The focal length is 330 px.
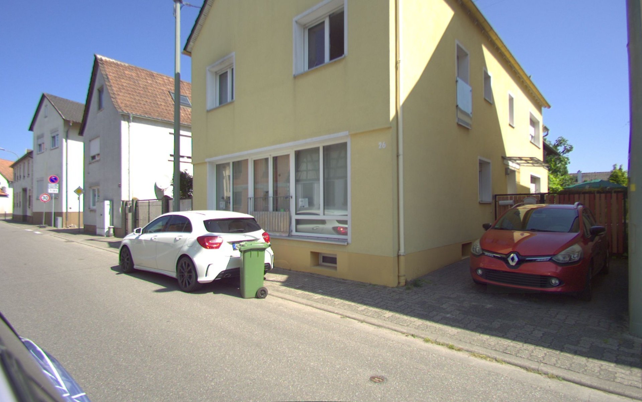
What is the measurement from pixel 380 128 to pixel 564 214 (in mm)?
3855

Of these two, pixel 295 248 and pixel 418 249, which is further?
pixel 295 248

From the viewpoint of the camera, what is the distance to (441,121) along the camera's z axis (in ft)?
24.9

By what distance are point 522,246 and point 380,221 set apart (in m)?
2.27

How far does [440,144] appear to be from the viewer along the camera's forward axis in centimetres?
757

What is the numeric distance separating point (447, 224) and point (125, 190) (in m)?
14.9

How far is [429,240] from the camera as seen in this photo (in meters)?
6.99

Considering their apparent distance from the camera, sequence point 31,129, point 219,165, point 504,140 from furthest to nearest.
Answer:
point 31,129, point 504,140, point 219,165

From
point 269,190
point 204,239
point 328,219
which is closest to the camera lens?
point 204,239

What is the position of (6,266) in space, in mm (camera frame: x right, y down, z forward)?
(-7718, 1618, 8322)

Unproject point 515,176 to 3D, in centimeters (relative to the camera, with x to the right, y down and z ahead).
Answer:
(777, -89, 1301)

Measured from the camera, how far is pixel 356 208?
6549 mm

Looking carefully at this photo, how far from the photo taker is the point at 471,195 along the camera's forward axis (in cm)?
897

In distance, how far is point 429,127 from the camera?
7137mm

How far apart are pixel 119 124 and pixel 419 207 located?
609 inches

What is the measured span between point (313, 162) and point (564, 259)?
512 centimetres

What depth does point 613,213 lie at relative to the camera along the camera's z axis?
855cm

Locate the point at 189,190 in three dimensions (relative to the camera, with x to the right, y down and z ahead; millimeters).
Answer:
(-4552, -326, 11950)

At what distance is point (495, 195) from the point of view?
10542mm

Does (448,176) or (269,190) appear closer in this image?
(448,176)

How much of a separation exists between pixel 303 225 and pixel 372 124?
150 inches

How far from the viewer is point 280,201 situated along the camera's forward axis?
8.60m

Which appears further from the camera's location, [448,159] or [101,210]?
[101,210]
